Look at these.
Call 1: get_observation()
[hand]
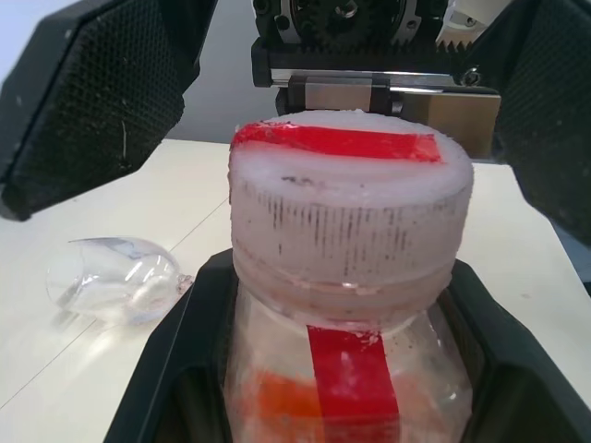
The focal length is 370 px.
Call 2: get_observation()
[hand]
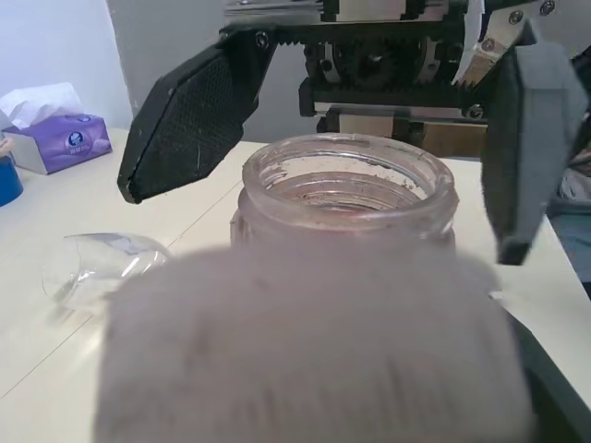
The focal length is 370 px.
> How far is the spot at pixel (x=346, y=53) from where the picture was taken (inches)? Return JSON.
{"result_in": 4.6}
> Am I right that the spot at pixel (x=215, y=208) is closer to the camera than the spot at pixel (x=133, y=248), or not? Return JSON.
{"result": false}
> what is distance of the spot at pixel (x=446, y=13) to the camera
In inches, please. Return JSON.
{"result_in": 3.8}
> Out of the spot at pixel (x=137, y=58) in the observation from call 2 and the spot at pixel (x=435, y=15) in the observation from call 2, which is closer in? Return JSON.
{"result": "spot at pixel (x=435, y=15) in the observation from call 2"}
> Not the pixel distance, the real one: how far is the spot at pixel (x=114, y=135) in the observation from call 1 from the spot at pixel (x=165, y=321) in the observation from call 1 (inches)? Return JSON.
{"result_in": 1.4}
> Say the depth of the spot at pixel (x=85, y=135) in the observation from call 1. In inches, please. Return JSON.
{"result_in": 2.4}
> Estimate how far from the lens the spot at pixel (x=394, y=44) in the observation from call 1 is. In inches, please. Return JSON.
{"result_in": 4.1}
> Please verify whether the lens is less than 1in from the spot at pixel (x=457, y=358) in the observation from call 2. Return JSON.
{"result": false}
